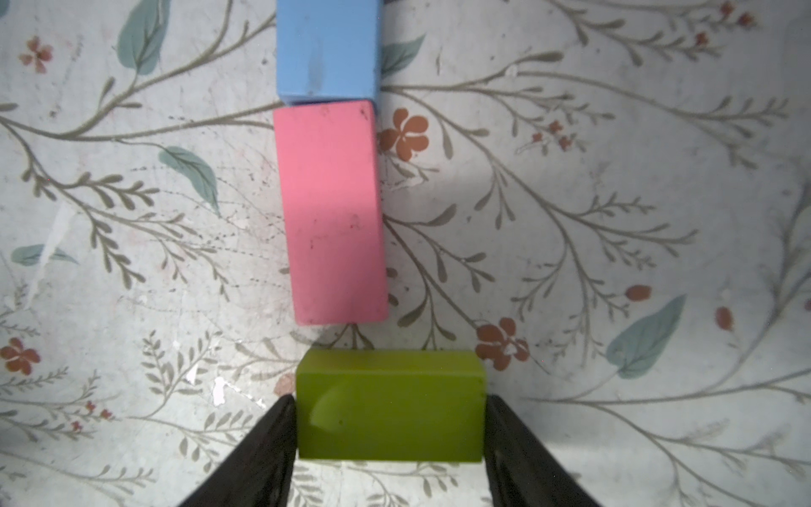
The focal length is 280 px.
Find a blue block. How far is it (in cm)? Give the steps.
Location: (326, 47)
Endpoints: (277, 52), (380, 53)
Size in the image = √((380 − 277)² + (53 − 52)²) = 103 px
Actual size ≈ 2.9 cm
Distance from the camera = focal length × actual size ÷ size in the image = 280 × 2.9 ÷ 103 = 7.9 cm
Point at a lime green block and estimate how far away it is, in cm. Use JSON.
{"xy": [391, 404], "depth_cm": 8.9}
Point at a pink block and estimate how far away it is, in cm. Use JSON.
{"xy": [334, 210], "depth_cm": 8.3}
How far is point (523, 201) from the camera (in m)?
0.10
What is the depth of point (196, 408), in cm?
10.8
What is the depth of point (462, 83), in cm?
9.2
